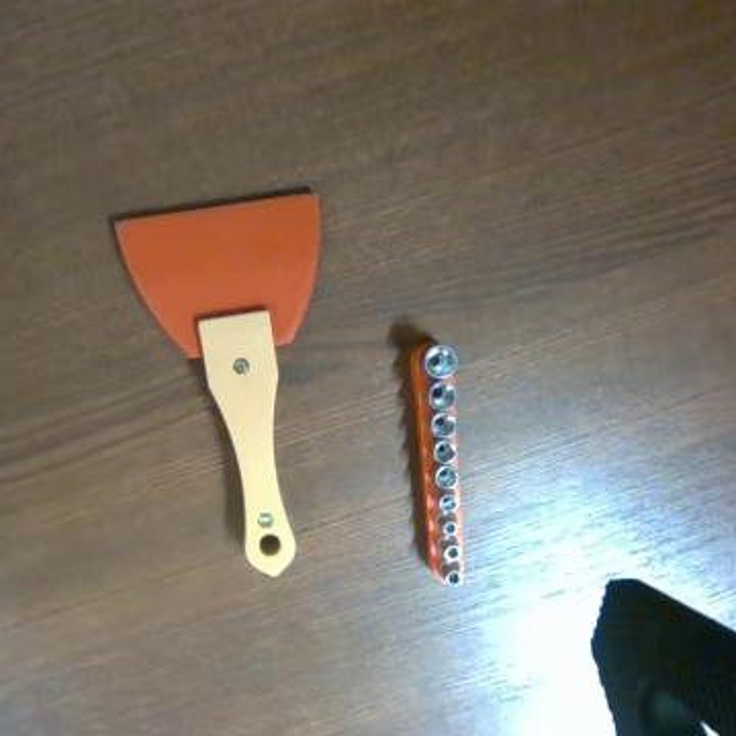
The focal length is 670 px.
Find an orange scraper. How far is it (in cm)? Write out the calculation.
Position in the image: (221, 258)
Opposite edges: (215, 205), (268, 573)
Apparent size = sqrt((268 - 215)**2 + (573 - 205)**2) = 372 px
True size ~ 18.2 cm
Distance from the camera = focal length * true size / apparent size = 670 * 18.2 / 372 = 32.8 cm
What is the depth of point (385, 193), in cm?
32.9
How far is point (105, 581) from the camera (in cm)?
33.9
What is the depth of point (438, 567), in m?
0.336
